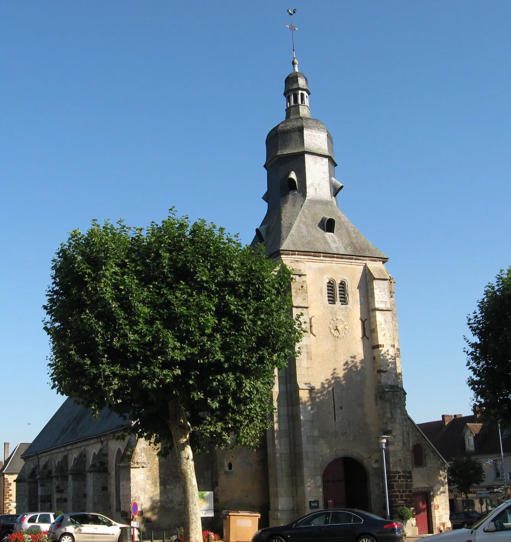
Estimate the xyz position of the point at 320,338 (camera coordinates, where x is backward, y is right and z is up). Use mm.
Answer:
(-30547, 2924, -3018)

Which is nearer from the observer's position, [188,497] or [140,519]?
[188,497]

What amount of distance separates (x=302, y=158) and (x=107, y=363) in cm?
1613

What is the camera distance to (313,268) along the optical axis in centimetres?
3133

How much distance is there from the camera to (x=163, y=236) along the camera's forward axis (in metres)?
23.5

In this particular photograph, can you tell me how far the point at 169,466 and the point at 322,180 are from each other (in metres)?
15.3

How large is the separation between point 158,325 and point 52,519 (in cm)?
1380

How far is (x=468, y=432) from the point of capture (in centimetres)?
5578

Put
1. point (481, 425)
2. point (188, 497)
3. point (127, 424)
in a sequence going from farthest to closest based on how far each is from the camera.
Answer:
1. point (481, 425)
2. point (127, 424)
3. point (188, 497)

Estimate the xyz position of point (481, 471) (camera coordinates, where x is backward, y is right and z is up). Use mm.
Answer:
(-48156, 15933, -14167)

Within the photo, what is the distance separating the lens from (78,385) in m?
22.1

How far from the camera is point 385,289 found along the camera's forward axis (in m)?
32.1

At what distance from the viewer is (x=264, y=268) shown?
24328 mm

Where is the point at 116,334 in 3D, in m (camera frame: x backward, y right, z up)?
(-21.73, -4.43, -2.03)

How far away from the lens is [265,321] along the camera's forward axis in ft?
76.7

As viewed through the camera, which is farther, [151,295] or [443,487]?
[443,487]

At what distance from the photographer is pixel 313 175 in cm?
3359

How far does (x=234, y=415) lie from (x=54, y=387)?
6053 millimetres

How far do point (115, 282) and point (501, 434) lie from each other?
4053 cm

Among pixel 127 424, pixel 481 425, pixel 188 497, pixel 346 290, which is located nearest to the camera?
pixel 188 497

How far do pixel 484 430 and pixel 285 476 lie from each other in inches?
1293

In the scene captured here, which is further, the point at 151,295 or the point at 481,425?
the point at 481,425

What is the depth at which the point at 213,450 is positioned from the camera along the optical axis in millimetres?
30188
